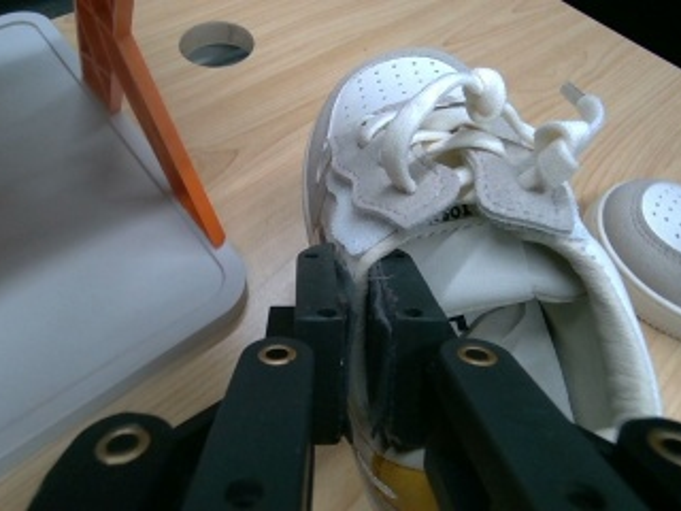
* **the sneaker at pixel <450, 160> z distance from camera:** 11.0 cm
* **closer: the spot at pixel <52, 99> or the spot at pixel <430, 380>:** The spot at pixel <430, 380>
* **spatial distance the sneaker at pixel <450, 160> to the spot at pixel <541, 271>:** 3.2 cm
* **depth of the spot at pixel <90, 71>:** 22.7 cm
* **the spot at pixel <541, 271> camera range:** 9.9 cm
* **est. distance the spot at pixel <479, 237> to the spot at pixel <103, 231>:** 17.6 cm
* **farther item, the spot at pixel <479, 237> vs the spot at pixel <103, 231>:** The spot at pixel <103, 231>
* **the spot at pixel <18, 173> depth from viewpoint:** 21.7 cm
